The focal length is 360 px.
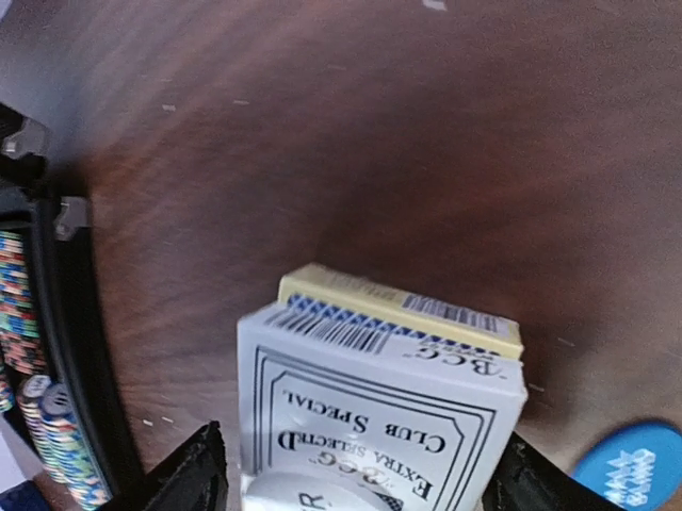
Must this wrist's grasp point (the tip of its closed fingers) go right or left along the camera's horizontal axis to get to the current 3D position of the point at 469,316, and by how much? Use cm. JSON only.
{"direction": "right", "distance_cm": 3.1}

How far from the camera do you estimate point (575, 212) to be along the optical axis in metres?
0.084

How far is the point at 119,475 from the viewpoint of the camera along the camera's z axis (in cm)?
15.9

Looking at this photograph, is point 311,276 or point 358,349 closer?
point 358,349

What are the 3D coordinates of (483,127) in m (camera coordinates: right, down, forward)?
(0.037, -0.034, 0.089)

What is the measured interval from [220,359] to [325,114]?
0.099 metres

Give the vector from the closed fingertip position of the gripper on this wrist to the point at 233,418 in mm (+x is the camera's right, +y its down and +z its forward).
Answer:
(-49, 15, 45)

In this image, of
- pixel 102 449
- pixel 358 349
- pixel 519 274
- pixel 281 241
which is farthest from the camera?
pixel 102 449

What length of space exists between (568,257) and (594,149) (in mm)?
31

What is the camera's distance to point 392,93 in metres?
0.096

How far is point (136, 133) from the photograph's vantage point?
13.4cm

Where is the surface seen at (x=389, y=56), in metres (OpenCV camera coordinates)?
(0.012, -0.057, 0.095)

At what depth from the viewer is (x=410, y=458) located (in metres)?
0.065

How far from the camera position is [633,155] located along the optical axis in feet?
0.246

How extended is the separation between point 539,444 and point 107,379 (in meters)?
0.207

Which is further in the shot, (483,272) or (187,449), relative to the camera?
(483,272)

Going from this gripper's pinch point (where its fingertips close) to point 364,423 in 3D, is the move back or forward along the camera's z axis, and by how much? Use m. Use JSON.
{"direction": "back", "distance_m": 0.025}

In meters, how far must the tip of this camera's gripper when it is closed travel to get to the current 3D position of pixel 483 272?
0.061

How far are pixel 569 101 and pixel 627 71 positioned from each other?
0.073 feet

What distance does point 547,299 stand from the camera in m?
0.090

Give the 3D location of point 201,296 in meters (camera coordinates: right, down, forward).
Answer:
(-0.056, 0.017, 0.132)

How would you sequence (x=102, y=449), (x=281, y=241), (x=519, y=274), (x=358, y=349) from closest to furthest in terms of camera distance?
(x=358, y=349) → (x=519, y=274) → (x=281, y=241) → (x=102, y=449)

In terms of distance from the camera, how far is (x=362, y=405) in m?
0.067

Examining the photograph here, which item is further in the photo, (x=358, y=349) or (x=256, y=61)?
(x=256, y=61)

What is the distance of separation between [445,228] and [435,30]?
58mm

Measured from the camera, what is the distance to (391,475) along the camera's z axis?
0.217 feet

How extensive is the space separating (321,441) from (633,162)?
0.106 metres
